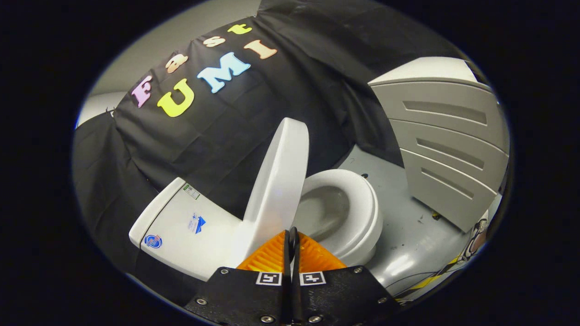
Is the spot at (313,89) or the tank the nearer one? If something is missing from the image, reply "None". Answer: The tank
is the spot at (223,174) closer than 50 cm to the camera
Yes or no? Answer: No
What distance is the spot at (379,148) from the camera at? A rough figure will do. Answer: 101 cm
